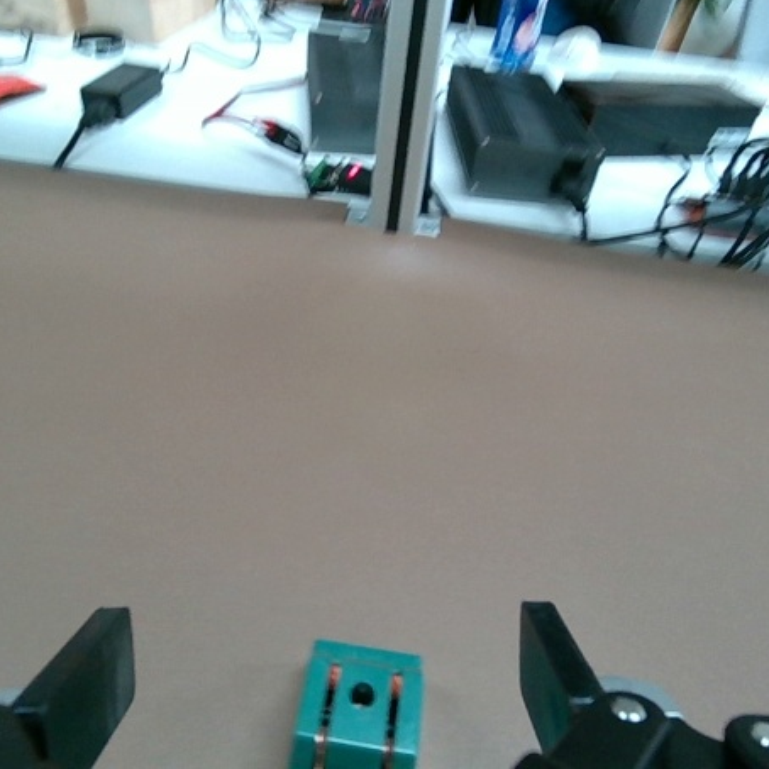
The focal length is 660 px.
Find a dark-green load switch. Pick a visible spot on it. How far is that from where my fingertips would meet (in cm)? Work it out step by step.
Where the fingertips would meet: pixel (330, 618), depth ≈ 16.4 cm
Dark-green load switch: pixel (359, 710), depth ≈ 21.5 cm
Ahead = object depth − fingertip depth = 21.5 − 16.4 = 5.1 cm
Right of the fingertips ≈ 0.7 cm
Down from the fingertips ≈ 5.0 cm
Distance = √(ahead² + right² + down²) = √(5.1² + 0.7² + 5.0²) = 7.2 cm
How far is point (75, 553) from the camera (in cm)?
30.1
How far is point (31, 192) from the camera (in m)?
0.54
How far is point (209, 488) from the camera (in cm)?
33.5
